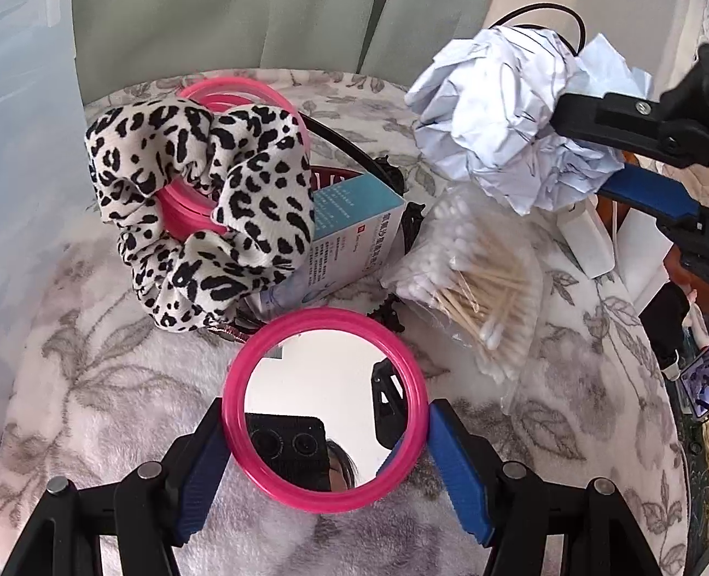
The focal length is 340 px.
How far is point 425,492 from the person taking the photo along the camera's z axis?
0.12 m

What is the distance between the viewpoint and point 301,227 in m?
0.10

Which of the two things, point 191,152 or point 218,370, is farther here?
point 218,370

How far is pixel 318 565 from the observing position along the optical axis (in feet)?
0.32

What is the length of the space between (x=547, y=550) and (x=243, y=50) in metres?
0.49

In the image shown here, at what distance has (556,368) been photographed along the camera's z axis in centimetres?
16.8

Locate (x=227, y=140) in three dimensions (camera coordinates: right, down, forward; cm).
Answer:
(-3.7, -4.5, 8.9)

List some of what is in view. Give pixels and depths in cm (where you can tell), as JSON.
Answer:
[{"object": "round pink mirror", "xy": [326, 410]}, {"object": "floral bench", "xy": [111, 357], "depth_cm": 12.9}, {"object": "crumpled paper ball", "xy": [511, 111], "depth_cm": 8.4}]

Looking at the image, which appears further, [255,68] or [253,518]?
[255,68]

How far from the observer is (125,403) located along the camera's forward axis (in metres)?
0.12

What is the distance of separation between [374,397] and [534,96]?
0.12 meters

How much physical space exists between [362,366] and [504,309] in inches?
3.24

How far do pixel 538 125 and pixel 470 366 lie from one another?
11.7 centimetres

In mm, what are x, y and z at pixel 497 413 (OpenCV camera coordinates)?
(71, 60, 147)

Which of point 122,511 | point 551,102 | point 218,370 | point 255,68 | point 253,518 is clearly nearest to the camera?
point 122,511

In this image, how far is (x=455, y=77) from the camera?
0.09 m

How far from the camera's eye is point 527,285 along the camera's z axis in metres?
0.17

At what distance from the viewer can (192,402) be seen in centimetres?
12.7
